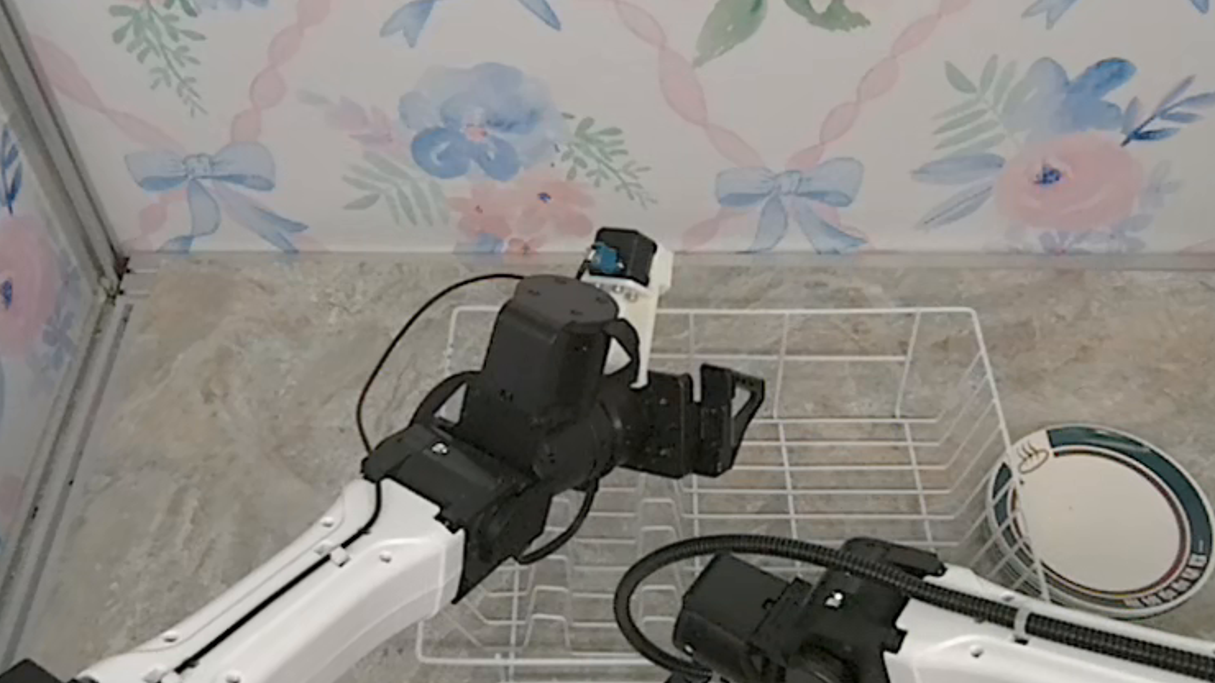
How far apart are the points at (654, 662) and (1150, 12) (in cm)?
71.9
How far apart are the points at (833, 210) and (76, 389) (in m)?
0.76
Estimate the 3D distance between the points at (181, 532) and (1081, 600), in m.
0.73
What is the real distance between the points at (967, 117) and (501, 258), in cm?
47.4
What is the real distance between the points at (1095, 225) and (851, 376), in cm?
32.4
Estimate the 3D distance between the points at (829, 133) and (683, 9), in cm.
19.6
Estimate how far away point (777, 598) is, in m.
0.68
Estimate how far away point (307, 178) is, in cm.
118.8
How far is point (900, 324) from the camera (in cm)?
118.7
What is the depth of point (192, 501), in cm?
105.5
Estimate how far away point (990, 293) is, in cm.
121.4
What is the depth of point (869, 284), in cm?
121.8
